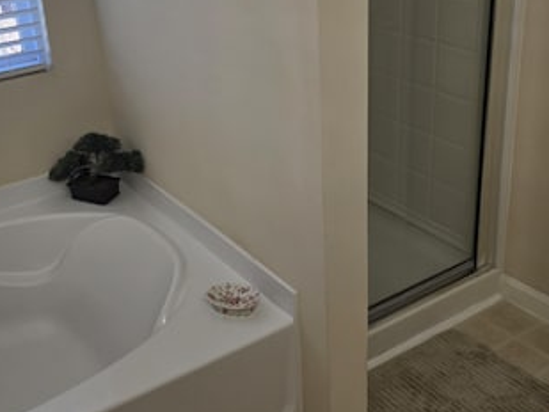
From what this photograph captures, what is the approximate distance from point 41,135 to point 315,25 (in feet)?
4.27

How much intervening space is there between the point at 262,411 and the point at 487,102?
44.7 inches

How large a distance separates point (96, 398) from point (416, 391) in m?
0.99

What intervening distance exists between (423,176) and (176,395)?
48.6 inches

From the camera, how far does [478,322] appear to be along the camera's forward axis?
8.37ft

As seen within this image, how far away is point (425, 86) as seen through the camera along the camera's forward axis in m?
2.51

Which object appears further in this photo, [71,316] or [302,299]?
[71,316]

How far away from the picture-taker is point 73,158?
97.2 inches

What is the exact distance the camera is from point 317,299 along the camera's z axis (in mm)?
1755

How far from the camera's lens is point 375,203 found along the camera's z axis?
8.24 feet

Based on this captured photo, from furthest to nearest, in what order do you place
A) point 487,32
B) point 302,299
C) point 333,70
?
point 487,32 → point 302,299 → point 333,70

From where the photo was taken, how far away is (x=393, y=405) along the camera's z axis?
2217 mm

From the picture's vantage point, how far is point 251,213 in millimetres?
1914

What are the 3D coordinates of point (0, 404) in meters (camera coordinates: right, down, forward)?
(-0.73, 0.53, 2.16)

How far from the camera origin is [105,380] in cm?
168

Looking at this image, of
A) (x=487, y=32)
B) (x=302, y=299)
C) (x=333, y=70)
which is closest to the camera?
(x=333, y=70)

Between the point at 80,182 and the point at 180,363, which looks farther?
the point at 80,182

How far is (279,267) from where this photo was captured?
186 cm

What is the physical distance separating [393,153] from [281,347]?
94cm

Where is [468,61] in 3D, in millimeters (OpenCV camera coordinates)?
(586, -439, 2394)

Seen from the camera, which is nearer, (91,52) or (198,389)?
(198,389)

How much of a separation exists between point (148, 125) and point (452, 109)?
0.94m

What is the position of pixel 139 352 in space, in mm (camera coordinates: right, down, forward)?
(-294, 317, 1757)
